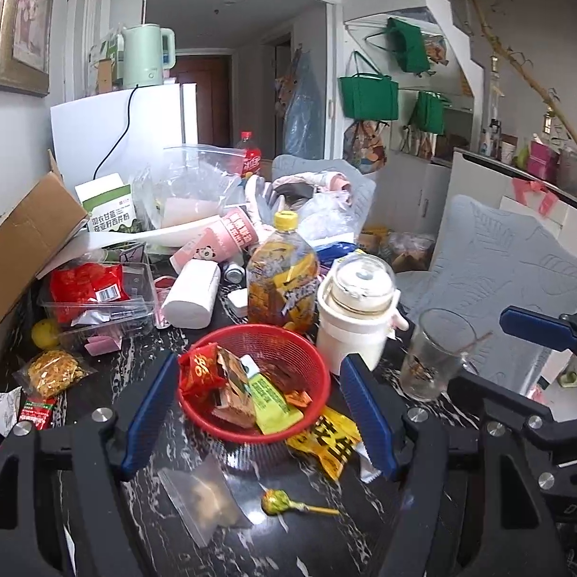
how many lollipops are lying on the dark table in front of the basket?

there's just one lollipop there.

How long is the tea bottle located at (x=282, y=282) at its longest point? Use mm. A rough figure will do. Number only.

156

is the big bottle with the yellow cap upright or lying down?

upright

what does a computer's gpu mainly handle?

graphics and parallel calculations

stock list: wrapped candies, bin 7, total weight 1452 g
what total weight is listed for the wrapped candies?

the listed total weight is 1452 g.

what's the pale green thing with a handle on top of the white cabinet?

it looks like an electric kettle.

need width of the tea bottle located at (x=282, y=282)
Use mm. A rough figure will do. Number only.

99

